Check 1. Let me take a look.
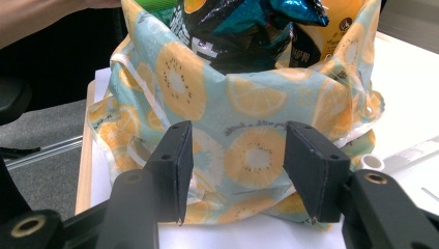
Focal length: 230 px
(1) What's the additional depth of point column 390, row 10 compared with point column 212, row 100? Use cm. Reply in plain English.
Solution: Something like 119.7 cm.
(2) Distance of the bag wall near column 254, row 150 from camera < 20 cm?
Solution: Yes
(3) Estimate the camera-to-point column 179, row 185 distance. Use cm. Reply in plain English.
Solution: About 7.2 cm.
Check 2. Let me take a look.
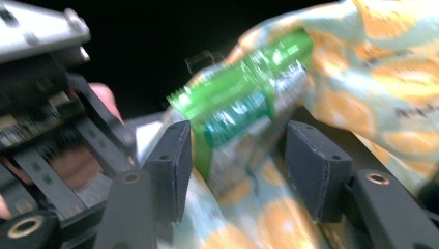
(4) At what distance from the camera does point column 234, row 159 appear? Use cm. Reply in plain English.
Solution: Close to 15.9 cm.
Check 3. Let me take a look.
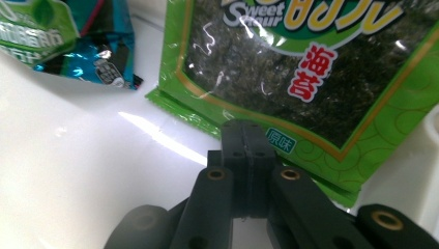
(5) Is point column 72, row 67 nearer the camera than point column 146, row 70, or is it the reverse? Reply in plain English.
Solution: It looks like point column 72, row 67 is nearer.
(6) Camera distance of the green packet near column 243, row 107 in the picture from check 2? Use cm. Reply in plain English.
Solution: 13.8 cm or so.
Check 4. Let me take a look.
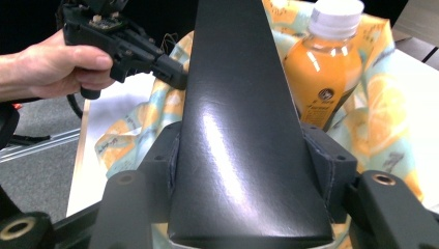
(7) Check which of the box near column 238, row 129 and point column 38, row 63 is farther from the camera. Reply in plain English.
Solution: That would be point column 38, row 63.
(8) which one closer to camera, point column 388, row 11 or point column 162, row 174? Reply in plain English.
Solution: It's point column 162, row 174.
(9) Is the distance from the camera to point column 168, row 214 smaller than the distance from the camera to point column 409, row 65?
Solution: Yes
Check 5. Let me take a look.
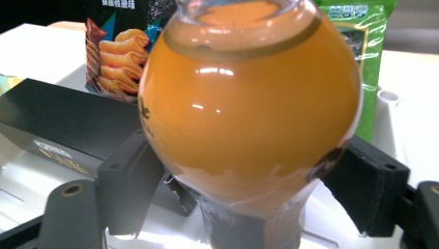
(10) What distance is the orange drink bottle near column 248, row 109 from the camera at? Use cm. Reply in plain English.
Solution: I'd estimate 5.4 cm.
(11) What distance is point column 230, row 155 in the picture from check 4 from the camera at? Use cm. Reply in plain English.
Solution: Looks like 8.2 cm.
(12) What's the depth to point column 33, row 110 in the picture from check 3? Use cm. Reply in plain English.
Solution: Point column 33, row 110 in the picture from check 3 sits about 13.7 cm away.
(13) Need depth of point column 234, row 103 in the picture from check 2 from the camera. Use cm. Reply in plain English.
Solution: Approximately 13.6 cm.
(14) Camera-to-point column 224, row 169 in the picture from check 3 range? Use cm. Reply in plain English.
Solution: That's 7.2 cm.
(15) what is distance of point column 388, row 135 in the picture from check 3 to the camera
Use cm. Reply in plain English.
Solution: The depth is 8.2 cm.
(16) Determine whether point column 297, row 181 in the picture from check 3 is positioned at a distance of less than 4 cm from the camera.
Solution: No
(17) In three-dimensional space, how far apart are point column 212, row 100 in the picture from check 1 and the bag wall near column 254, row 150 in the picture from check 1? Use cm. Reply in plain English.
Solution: Estimated: 4.2 cm.
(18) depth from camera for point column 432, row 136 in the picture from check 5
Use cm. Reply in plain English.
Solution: Its depth is about 19.9 cm.
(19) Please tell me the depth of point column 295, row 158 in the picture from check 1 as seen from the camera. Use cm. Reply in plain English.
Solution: Roughly 9.2 cm from the viewpoint.
